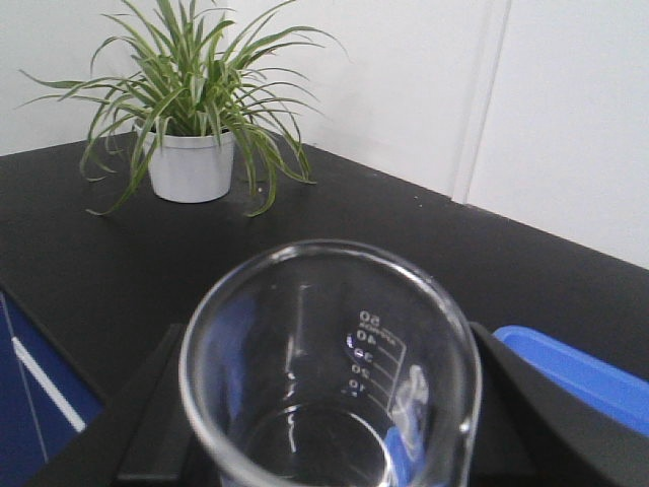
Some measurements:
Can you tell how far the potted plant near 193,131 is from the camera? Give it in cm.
86.0
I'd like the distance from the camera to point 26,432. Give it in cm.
94.1
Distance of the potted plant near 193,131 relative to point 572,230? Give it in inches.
26.9
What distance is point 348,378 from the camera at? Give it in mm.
120
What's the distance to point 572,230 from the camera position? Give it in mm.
895
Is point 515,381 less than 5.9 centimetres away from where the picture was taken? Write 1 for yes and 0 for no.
0
